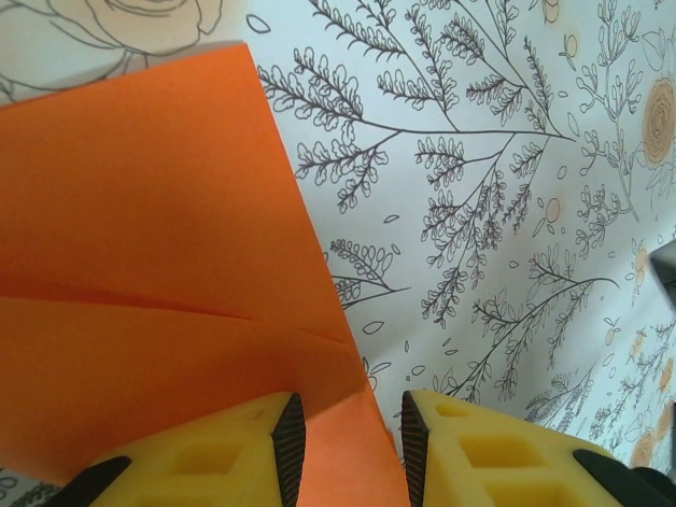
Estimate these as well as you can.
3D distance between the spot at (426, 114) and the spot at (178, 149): 6.3 cm
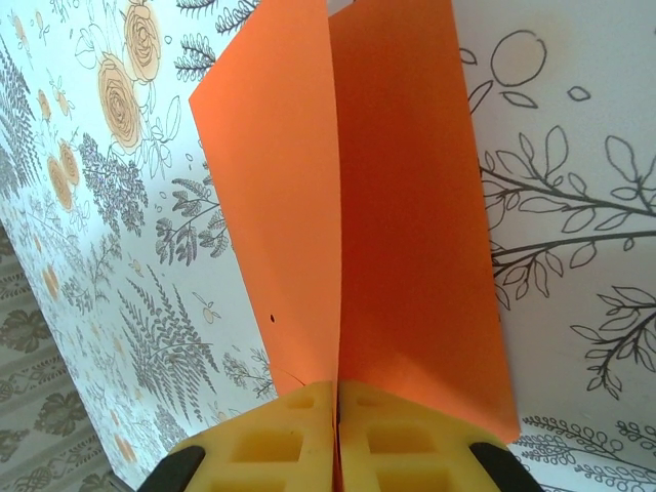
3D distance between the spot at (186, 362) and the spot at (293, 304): 12.8 cm
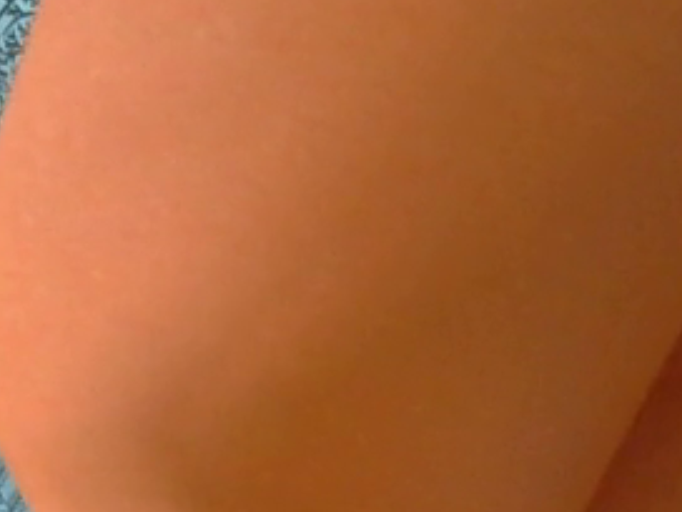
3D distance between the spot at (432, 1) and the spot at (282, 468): 4.0 cm
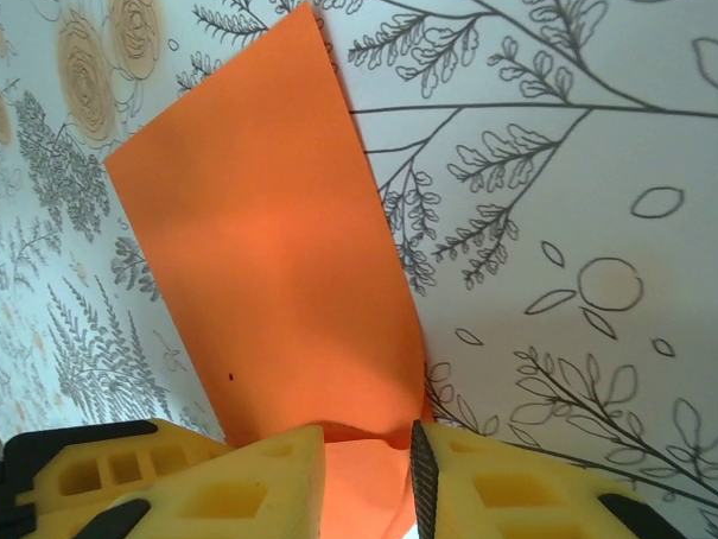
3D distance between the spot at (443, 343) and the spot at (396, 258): 2.0 cm
